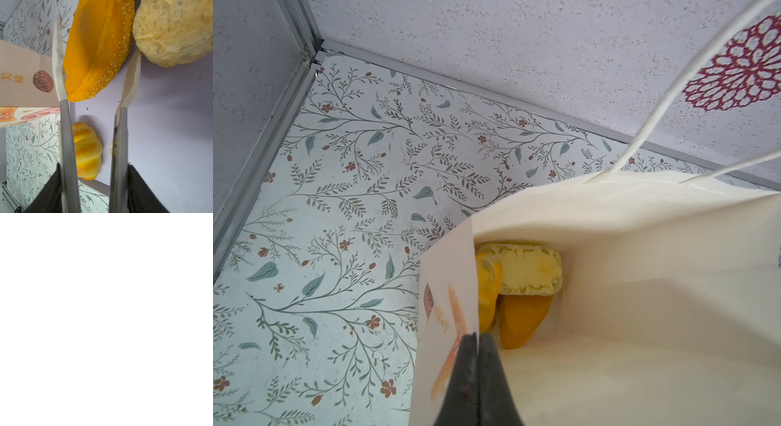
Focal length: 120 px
Q: how far left-right is the pale bun at <186, 31> relative to the hand
(in cm)
A: 7.2 cm right
Q: Going 8 cm along the direction the fingers point: short of the pale bun at <186, 31> still?
A: no
Q: in gripper-cam coordinates, is the pale bun at <186, 31> an up move or a down move?
A: up
